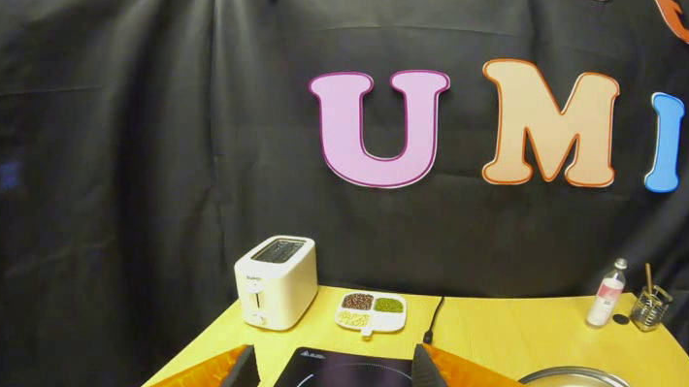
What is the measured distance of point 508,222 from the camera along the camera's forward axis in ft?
2.119

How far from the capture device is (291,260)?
61.1 centimetres

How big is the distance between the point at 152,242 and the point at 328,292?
46.2cm

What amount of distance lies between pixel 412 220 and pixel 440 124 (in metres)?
0.255

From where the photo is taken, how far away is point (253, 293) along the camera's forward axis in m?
0.543

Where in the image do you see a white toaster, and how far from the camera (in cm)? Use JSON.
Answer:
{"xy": [277, 280], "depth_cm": 54.2}

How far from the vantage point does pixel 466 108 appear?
1.989 feet

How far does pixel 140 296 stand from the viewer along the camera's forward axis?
58.4 centimetres

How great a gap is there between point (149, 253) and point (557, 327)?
39.01 inches

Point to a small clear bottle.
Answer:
(606, 294)

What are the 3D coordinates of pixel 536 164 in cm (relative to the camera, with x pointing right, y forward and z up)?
(42.1, 58.8, 8.0)

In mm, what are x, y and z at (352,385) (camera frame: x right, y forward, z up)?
(15, 368, -313)

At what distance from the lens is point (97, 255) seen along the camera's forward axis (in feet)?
1.598

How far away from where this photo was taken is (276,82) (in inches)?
28.00

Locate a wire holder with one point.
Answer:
(649, 308)

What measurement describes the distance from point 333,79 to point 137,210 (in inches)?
22.36

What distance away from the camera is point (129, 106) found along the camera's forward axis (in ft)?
1.808

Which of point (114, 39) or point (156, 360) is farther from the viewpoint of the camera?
point (156, 360)

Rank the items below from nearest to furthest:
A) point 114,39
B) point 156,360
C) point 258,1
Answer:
1. point 114,39
2. point 156,360
3. point 258,1

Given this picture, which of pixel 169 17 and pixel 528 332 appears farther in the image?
pixel 169 17
